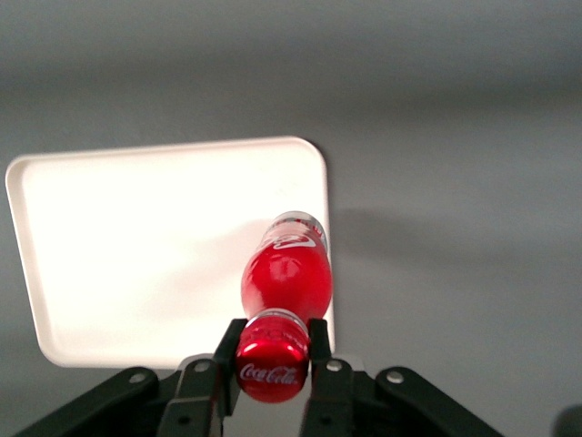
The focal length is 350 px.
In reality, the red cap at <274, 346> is 2.5 cm wide.
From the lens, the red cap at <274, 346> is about 11.8 cm away.
